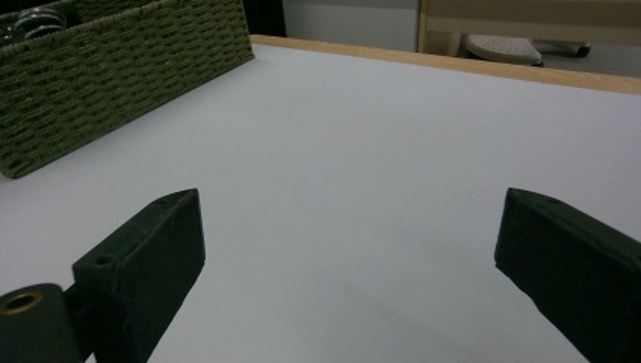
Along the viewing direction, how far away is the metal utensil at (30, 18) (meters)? about 0.501 m
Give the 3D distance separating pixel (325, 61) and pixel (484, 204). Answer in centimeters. about 35.4 cm
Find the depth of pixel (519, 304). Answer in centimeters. about 18.6 cm
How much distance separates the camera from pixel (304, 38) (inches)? about 71.4 in
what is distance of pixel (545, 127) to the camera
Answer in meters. about 0.311 m
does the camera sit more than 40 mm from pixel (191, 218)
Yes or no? yes
